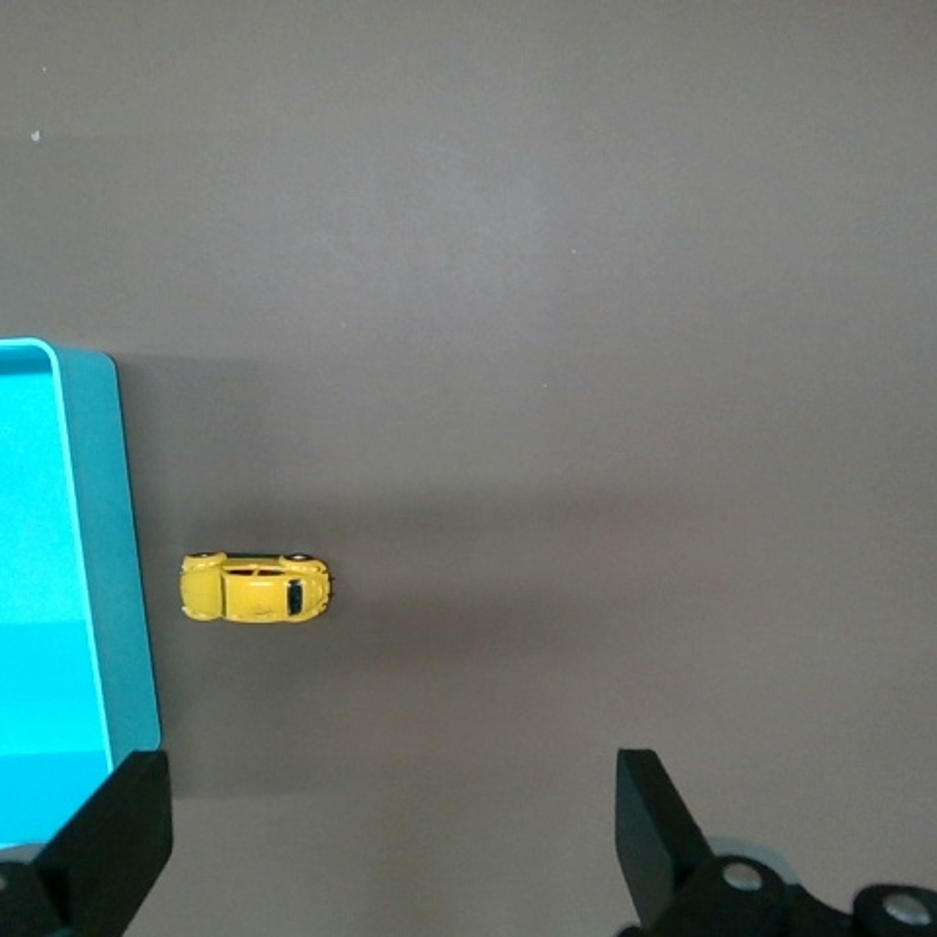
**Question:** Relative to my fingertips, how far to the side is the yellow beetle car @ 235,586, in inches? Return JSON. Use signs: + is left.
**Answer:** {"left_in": 5.3}

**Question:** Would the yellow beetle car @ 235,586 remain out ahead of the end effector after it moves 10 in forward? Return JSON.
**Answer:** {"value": true}

